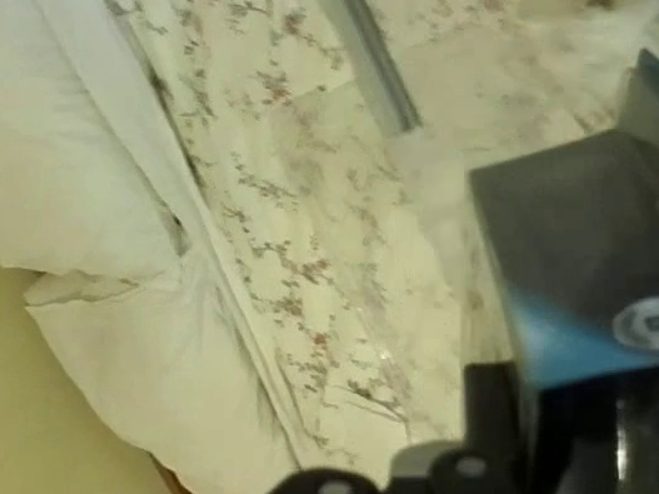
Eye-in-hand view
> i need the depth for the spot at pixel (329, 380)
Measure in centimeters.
129.6cm
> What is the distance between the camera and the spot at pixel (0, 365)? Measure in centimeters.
168.3cm
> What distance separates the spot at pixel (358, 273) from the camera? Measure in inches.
43.5in
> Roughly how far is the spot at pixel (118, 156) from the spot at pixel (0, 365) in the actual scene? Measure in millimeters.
560mm
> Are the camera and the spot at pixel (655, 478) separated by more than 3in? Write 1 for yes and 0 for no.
1
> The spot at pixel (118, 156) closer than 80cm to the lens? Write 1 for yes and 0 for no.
0
